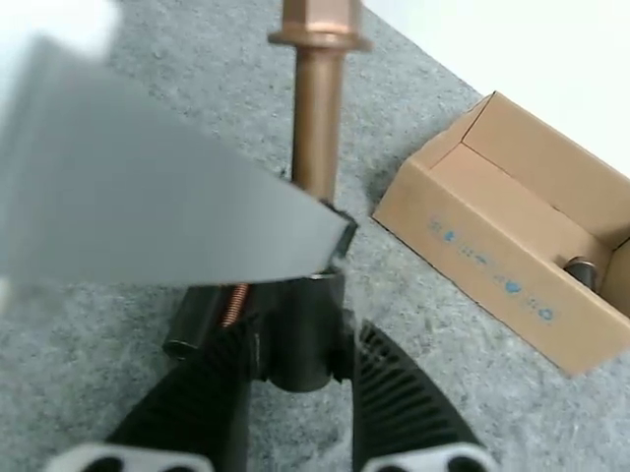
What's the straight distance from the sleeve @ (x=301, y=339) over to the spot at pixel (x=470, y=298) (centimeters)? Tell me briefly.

Straight-line distance, the sleeve @ (x=301, y=339) to the spot at pixel (x=470, y=298): 18.6cm.

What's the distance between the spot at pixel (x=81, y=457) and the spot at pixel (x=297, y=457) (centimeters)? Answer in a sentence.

The spot at pixel (x=81, y=457) and the spot at pixel (x=297, y=457) are 13.0cm apart.

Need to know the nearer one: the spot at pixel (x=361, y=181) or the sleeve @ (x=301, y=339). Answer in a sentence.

Of the spot at pixel (x=361, y=181) and the sleeve @ (x=301, y=339), nearest the camera position is the sleeve @ (x=301, y=339).

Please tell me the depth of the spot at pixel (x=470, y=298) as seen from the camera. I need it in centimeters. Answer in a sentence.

From the viewpoint of this photo, the spot at pixel (x=470, y=298) is 26.6cm away.

